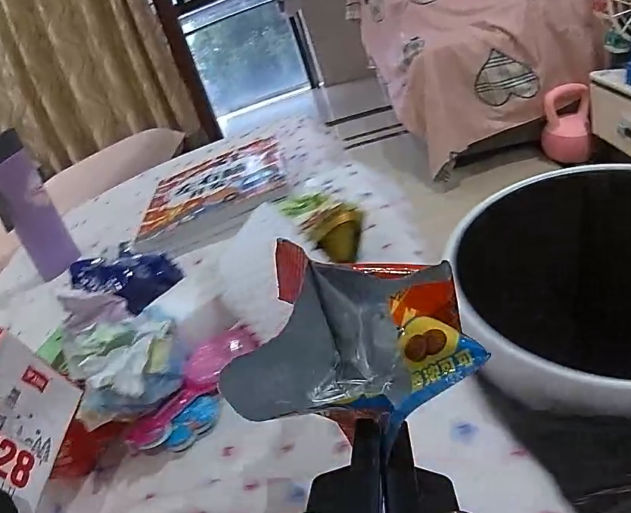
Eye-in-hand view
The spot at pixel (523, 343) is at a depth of 315 mm.
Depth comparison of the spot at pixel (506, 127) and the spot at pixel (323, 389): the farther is the spot at pixel (506, 127).
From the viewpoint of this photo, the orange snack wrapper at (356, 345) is 106 mm away.
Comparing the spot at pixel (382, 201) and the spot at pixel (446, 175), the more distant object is the spot at pixel (446, 175).
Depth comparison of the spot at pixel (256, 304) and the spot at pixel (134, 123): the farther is the spot at pixel (134, 123).
